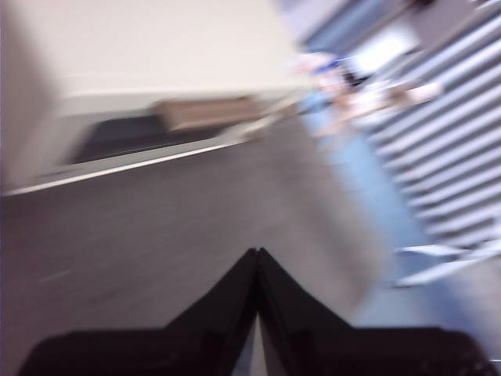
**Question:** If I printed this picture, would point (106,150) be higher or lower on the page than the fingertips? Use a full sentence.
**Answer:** Point (106,150) is higher in the picture.

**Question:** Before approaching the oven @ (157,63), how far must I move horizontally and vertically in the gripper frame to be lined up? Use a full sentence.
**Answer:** It's 0.079 meters to the left and 0.065 meters up in the gripper's frame.

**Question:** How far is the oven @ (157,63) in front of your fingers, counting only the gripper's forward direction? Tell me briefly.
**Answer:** 0.193 meters along the approach axis.

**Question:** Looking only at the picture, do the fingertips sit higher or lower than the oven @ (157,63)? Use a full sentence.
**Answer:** In the picture, the fingertips appear lower than the oven @ (157,63).

